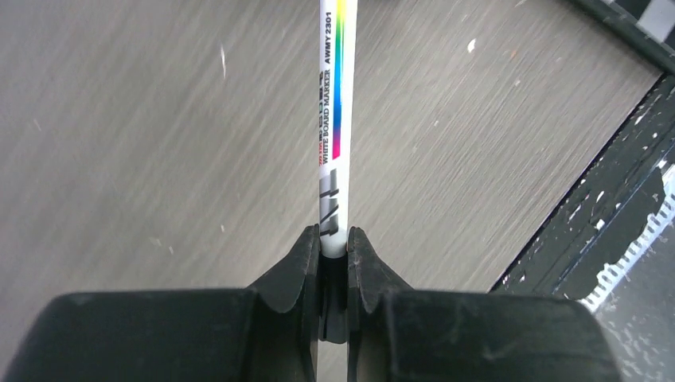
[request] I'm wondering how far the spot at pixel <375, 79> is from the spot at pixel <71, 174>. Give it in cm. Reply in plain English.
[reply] The direct distance between the spot at pixel <71, 174> and the spot at pixel <375, 79> works out to 30.2cm.
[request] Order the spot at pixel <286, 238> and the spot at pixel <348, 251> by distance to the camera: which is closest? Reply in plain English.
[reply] Looking at the spot at pixel <286, 238> and the spot at pixel <348, 251>, the camera sits closer to the spot at pixel <348, 251>.
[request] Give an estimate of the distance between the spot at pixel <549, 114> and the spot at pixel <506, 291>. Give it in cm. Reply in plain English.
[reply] From the spot at pixel <549, 114> to the spot at pixel <506, 291> it is 20.4cm.
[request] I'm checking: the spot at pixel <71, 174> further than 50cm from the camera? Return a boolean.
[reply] False
